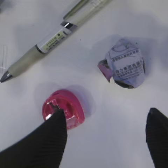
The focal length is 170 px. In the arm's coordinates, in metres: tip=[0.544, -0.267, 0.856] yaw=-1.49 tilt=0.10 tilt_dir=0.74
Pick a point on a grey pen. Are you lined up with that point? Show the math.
Grey pen: pixel (47, 45)
Where the gripper would land: (107, 82)
Error right in the picture: about -0.057 m
Error up in the picture: about 0.038 m
Picture right, in the arm's axes = (cos(yaw), sin(yaw)) = (cos(-1.49), sin(-1.49)) = (0.081, -0.997)
Picture up, in the arm's axes = (-sin(yaw), cos(yaw)) = (0.997, 0.081)
Move = error right * picture right + error up * picture up = -0.057 * (0.081, -0.997) + 0.038 * (0.997, 0.081) = (0.033, 0.060) m
Goal = tip + move = (0.544, -0.267) + (0.033, 0.060) = (0.577, -0.207) m
Distance to move = sqrt(0.033^2 + 0.060^2) = 0.068 m
Lined up (within 0.02 m)? 0.068 >= 0.02, so no
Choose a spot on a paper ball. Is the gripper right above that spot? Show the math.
Paper ball: pixel (126, 68)
Where the gripper would land: (107, 82)
Error right in the picture: about 0.017 m
Error up in the picture: about 0.021 m
Picture right, in the arm's axes = (cos(yaw), sin(yaw)) = (cos(-1.49), sin(-1.49)) = (0.081, -0.997)
Picture up, in the arm's axes = (-sin(yaw), cos(yaw)) = (0.997, 0.081)
Move = error right * picture right + error up * picture up = 0.017 * (0.081, -0.997) + 0.021 * (0.997, 0.081) = (0.022, -0.015) m
Goal = tip + move = (0.544, -0.267) + (0.022, -0.015) = (0.566, -0.282) m
Distance to move = sqrt(0.022^2 + (-0.015)^2) = 0.027 m
Lined up (within 0.02 m)? 0.027 >= 0.02, so no
